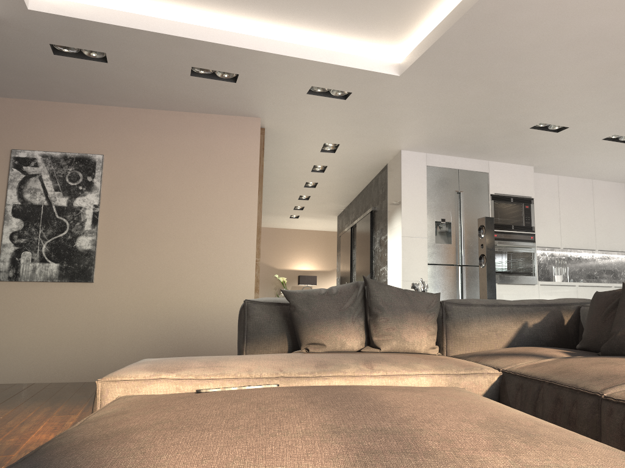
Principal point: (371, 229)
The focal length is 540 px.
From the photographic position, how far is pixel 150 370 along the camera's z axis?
201cm

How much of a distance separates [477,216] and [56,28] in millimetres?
4694

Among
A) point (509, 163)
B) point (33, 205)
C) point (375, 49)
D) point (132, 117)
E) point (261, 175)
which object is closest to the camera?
point (375, 49)

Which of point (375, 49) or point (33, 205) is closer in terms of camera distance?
point (375, 49)

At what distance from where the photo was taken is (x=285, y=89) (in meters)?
4.61

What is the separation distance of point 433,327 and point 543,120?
11.0 feet

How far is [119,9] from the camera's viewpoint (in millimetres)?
3716

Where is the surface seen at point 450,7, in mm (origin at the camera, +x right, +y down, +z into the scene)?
(546, -1521, 3689)

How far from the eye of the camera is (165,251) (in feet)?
16.2

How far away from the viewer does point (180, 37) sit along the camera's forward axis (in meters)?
3.74

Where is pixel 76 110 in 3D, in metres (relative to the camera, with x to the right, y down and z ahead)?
(-2.71, -1.09, 4.94)

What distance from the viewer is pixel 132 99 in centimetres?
484

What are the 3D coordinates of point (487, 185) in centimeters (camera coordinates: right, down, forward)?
(145, -54, 673)

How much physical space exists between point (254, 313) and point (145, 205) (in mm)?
2727

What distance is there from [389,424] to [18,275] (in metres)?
4.80

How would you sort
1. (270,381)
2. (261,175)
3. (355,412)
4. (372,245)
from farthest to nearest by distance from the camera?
(372,245)
(261,175)
(270,381)
(355,412)

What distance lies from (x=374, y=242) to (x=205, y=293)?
3.02m

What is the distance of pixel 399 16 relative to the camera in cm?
380

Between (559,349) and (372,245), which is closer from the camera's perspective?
(559,349)

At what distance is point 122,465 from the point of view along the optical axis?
750 mm

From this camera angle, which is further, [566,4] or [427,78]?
[427,78]

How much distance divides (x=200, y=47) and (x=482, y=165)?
3.90 meters

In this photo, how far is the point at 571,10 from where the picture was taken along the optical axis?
338 centimetres
